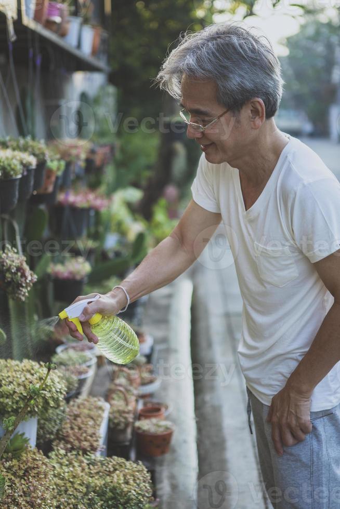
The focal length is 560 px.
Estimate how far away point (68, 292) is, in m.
3.662
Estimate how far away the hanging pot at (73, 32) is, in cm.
452.3
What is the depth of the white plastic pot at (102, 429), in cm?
275.8
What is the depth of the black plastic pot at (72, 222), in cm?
426.2
